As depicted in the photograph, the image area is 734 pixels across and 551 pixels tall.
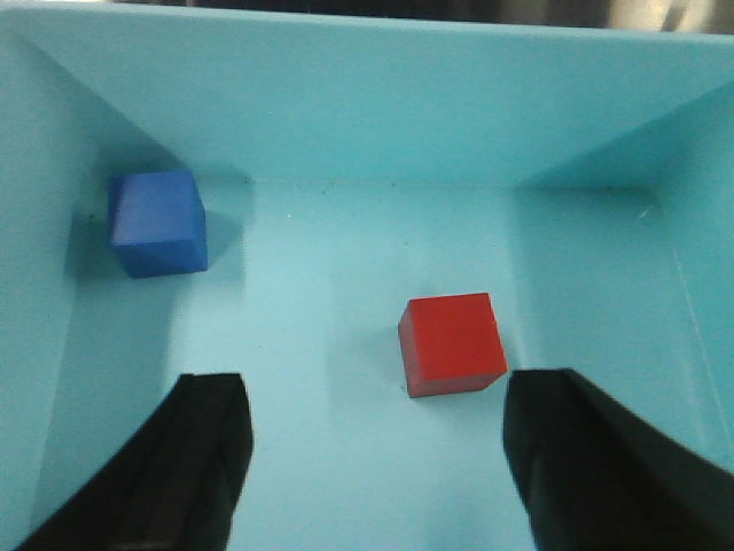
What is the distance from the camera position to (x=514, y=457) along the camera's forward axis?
106 mm

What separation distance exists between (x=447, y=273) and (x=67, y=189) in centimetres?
18.4

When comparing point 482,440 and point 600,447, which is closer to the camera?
point 600,447

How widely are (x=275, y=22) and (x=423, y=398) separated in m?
0.171

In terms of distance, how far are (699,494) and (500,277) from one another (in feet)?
0.734

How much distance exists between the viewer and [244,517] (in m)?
0.234

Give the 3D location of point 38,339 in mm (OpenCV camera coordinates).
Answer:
(-135, 34, 236)

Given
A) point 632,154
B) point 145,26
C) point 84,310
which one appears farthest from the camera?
point 632,154

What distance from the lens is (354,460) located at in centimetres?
24.7

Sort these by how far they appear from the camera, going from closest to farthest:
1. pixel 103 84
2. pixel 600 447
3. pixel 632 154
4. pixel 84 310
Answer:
pixel 600 447 < pixel 103 84 < pixel 84 310 < pixel 632 154

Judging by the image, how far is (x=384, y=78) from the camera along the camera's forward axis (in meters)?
0.239

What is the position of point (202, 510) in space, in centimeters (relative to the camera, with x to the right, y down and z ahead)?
(-2.4, 3.7, 8.3)

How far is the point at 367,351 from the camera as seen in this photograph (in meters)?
0.267

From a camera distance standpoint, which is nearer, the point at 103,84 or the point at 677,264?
the point at 103,84

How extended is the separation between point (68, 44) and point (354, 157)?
5.19 inches

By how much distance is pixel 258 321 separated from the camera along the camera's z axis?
0.879 feet

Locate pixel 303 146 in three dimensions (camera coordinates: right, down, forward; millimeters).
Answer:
(-31, -54, 277)

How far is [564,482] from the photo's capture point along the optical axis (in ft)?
0.270

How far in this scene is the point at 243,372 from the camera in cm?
25.8

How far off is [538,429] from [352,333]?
0.179m

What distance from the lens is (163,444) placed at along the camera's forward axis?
0.090 metres

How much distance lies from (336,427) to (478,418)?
65mm
